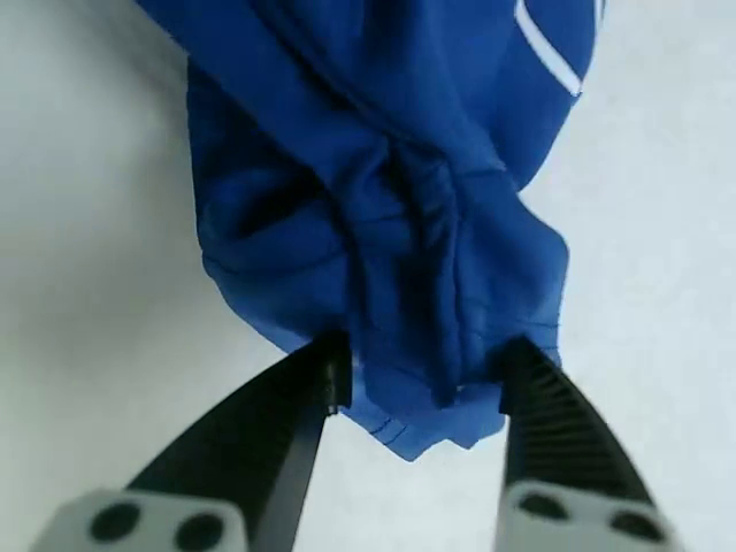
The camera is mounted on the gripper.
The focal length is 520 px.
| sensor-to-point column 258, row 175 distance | 12.6 centimetres |
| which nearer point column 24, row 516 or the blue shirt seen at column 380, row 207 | the blue shirt seen at column 380, row 207 |
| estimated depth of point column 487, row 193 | 11.2 centimetres |
